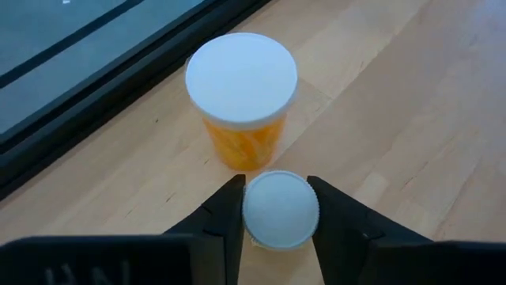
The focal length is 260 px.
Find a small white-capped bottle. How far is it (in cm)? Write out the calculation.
Pixel: (281, 210)
Opposite edges: (281, 170), (281, 250)
Span in the image = 250 - 170 = 80 px
Physical span ~ 2.6 cm
Distance from the camera = focal length * physical span / span in the image = 260 * 2.6 / 80 = 8.4 cm
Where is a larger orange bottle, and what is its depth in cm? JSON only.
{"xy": [241, 87], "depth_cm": 10.1}
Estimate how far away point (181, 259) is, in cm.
3.5
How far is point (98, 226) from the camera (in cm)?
14.1
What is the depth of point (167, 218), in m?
0.14
